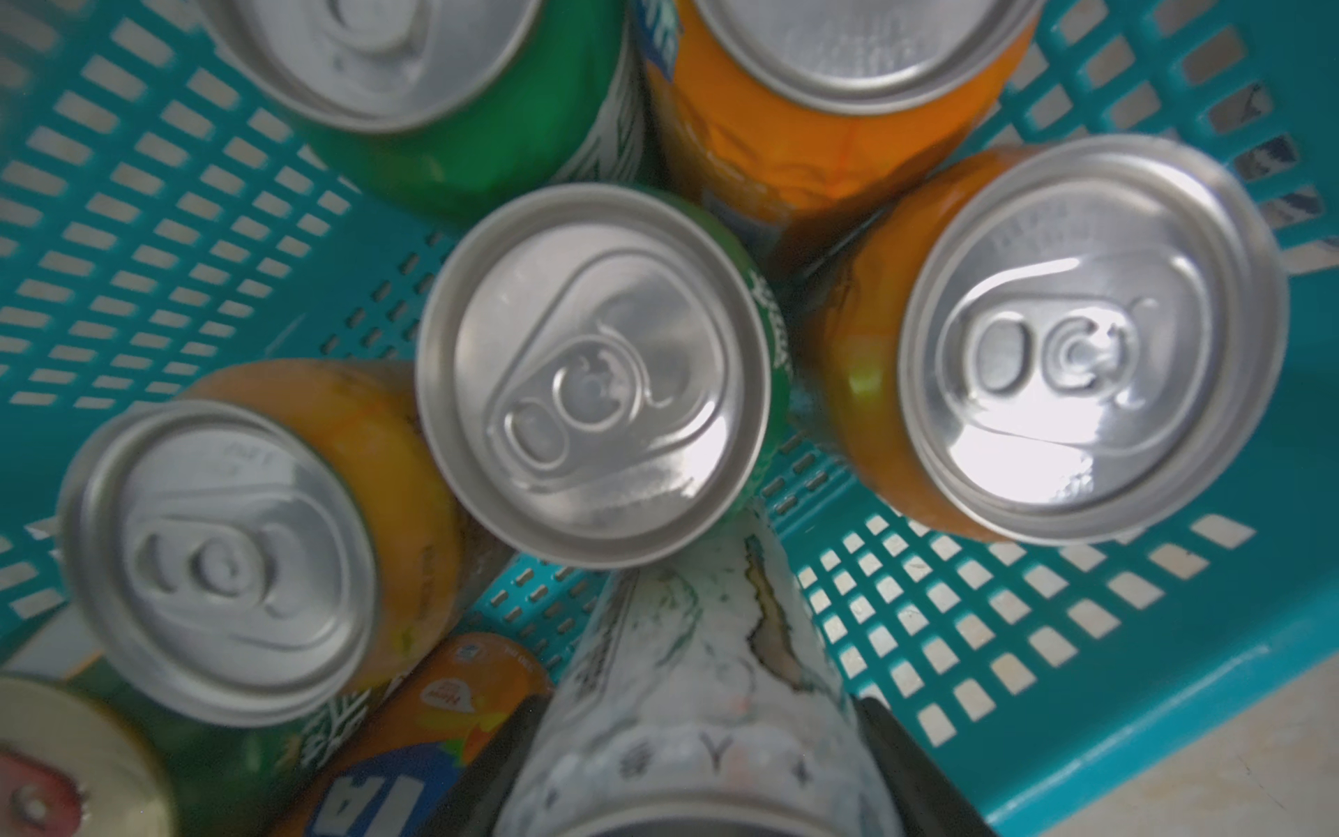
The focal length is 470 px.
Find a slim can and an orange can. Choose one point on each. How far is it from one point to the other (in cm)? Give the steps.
Slim can: pixel (602, 367), depth ≈ 6.6 cm
Orange can: pixel (816, 100), depth ≈ 6.1 cm
Gap across the image ≈ 4.3 cm
Depth gap = 6.6 − 6.1 = 0.5 cm
Distance = √(gap across the image² + depth gap²) = √(4.3² + 0.5²) = 4.3 cm
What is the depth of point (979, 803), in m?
0.097
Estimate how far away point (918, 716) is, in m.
0.118
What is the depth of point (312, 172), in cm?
14.2
